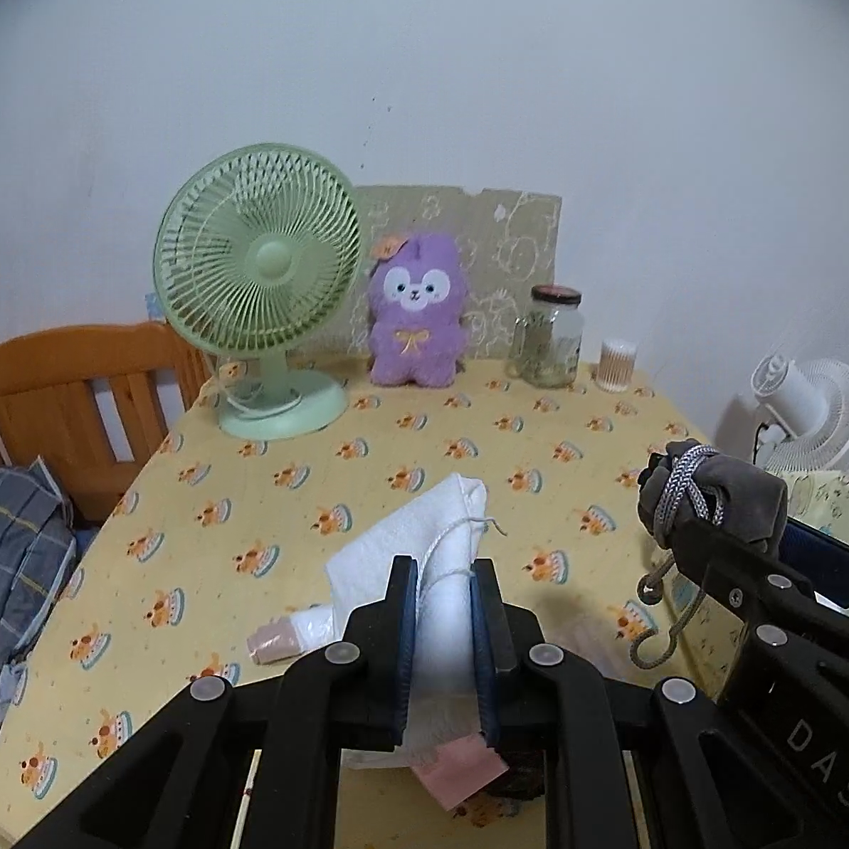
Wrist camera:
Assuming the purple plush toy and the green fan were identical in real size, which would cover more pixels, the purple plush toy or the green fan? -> the green fan
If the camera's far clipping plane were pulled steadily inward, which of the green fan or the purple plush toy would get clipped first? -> the purple plush toy
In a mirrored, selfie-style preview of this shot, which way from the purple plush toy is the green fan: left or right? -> right
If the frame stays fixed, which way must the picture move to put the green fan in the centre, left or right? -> right
